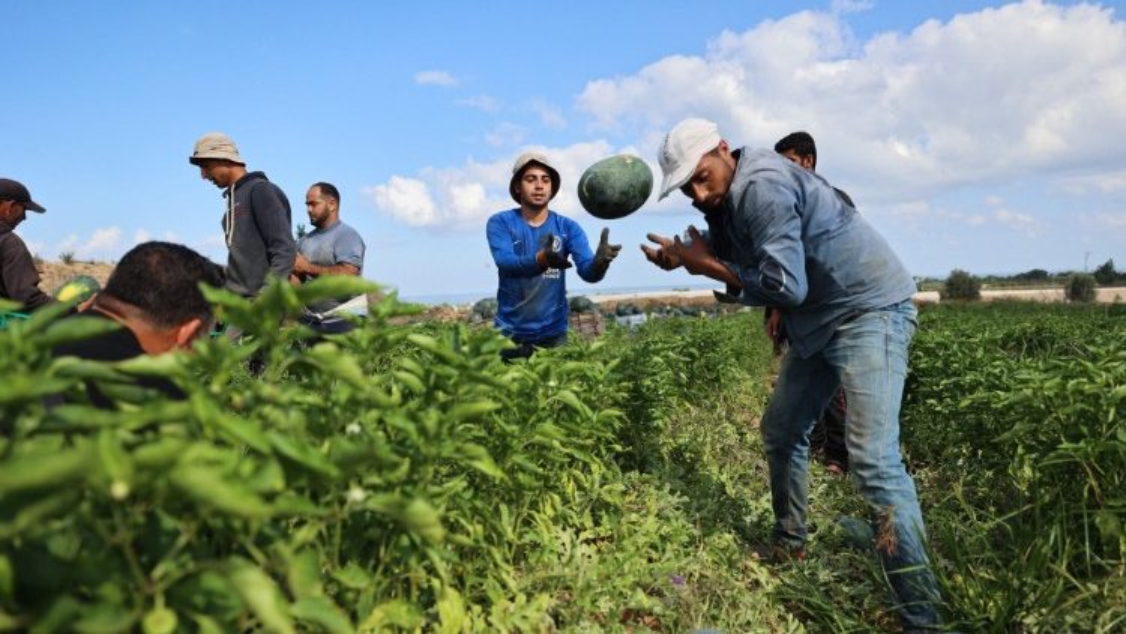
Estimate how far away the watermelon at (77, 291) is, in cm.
397.6
